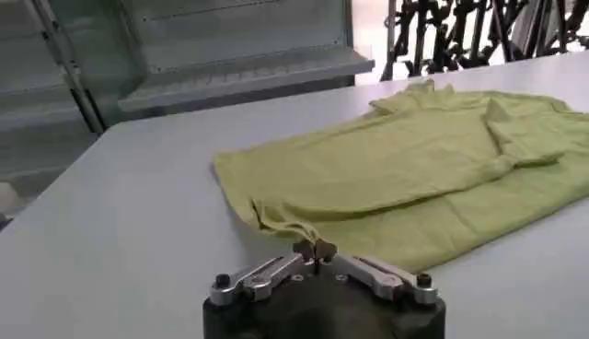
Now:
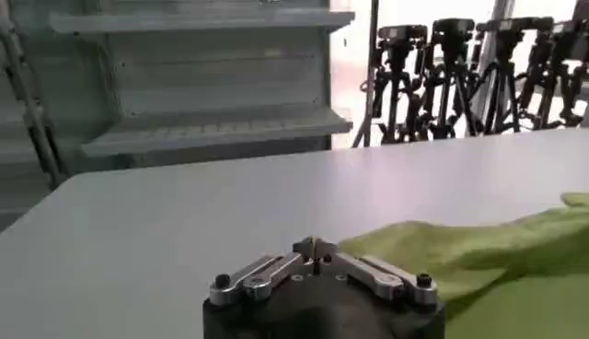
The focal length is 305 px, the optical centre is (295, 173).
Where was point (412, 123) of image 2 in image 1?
[440, 58]
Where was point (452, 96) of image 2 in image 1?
[487, 23]
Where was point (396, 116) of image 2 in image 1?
[422, 51]
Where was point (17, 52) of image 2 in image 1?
[49, 16]
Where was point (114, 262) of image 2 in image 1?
[156, 191]
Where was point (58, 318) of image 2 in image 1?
[119, 230]
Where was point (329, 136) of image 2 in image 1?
[352, 77]
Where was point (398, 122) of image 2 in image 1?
[424, 57]
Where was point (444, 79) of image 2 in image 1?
[477, 4]
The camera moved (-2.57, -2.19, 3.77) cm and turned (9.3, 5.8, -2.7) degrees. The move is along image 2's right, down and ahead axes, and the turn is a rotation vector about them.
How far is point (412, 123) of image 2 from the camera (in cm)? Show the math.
Match in image 1: (440, 58)
Lens distortion: small
Corrected for the turn = (440, 58) rotated by (-9.3, -5.8, 2.7) degrees = (402, 121)
Shift in x = 402 - 412 = -10 px
Pixels from centre = 402 - 295 = 107 px
Depth = (focal length * move right - pixels from centre * move ahead) / shift = (305 * (-2.57) - 107 * 3.77) / (-10) = (-783.85 - 403.39) / (-10) = -1187.24 / (-10) = 118.7 cm
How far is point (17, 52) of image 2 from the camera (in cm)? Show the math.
Match in image 1: (49, 16)
Lens distortion: small
Corrected for the turn = (49, 16) rotated by (-9.3, -5.8, 2.7) degrees = (21, 52)
Shift in x = 21 - 17 = 4 px, too small to triangulate
Depth by eye ≈ 74.1 cm
